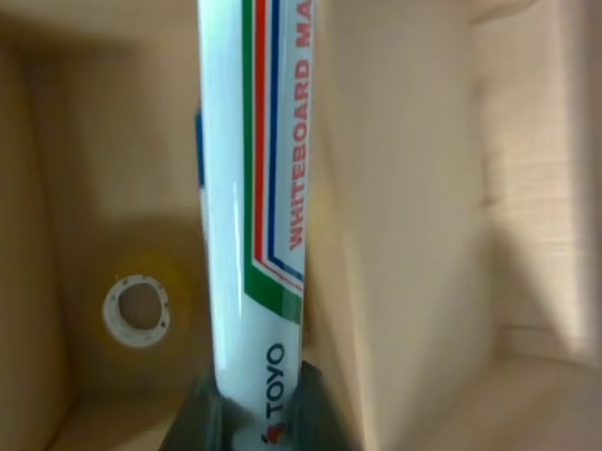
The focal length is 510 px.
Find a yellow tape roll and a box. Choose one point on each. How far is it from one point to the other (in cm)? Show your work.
Yellow tape roll: at (147, 288), depth ~ 26.5 cm
Box: at (450, 338), depth ~ 22.9 cm
Offset in the image plane ~ 14.7 cm
Depth offset = 26.5 - 22.9 = 3.6 cm
Distance = sqrt(offset in the image plane**2 + depth offset**2) = sqrt(14.7**2 + 3.6**2) = 15.1 cm
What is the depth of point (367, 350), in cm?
17.8
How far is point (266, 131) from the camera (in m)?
0.07
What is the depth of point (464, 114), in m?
0.25
